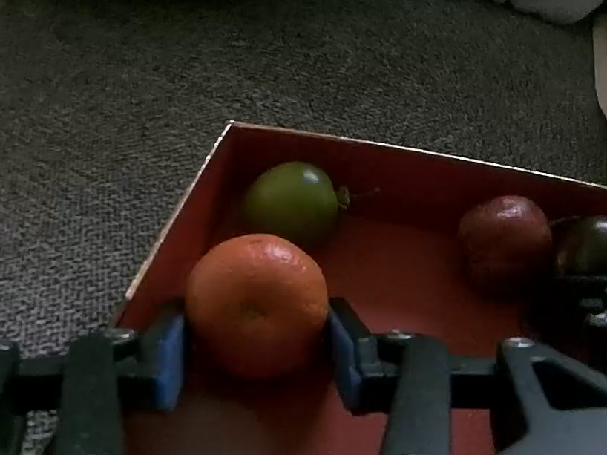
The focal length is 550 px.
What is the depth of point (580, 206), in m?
0.18
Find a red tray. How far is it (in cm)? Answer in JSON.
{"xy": [391, 254], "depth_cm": 19.0}
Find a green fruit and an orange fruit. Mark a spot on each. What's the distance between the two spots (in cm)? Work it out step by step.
Green fruit: at (291, 201), depth ≈ 18.2 cm
Orange fruit: at (254, 309), depth ≈ 13.6 cm
Gap in the image plane ≈ 2.8 cm
Depth gap = 18.2 - 13.6 = 4.6 cm
Straight-line distance = √(gap in the image plane² + depth gap²) = √(2.8² + 4.6²) = 5.4 cm
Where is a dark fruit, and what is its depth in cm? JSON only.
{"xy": [506, 231], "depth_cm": 16.7}
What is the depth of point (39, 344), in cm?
15.8
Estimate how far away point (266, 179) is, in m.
0.19
